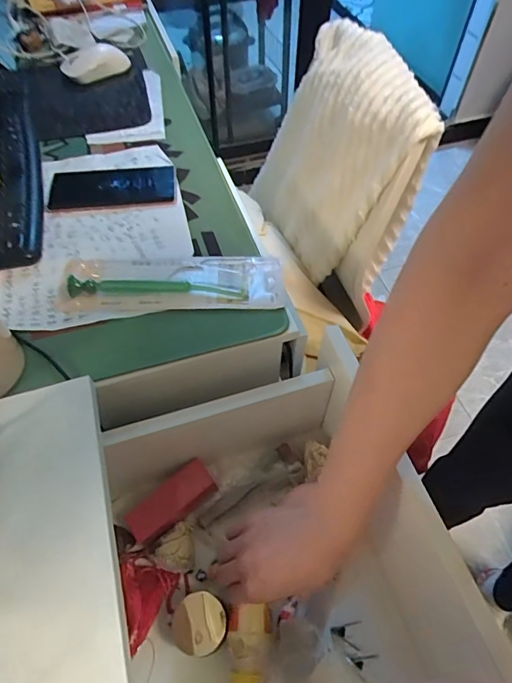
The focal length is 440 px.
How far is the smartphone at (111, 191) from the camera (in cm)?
55.2
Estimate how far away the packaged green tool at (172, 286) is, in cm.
46.4
